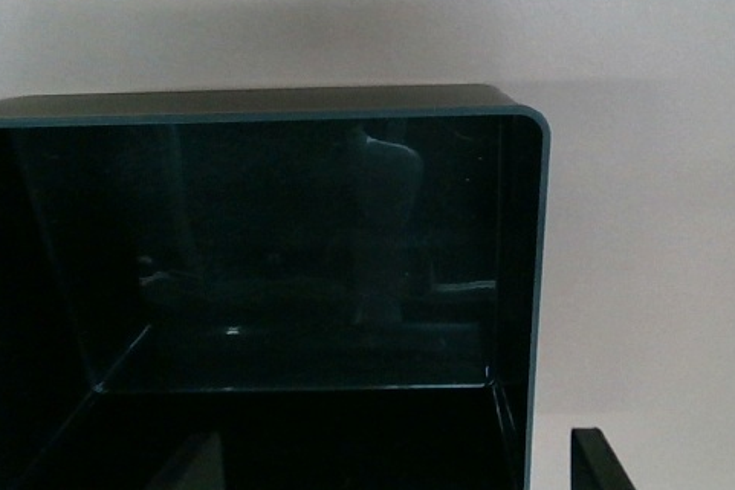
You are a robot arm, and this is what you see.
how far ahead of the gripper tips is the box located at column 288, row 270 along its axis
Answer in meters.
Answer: ~0.248 m.
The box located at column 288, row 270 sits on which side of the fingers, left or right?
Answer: Left.
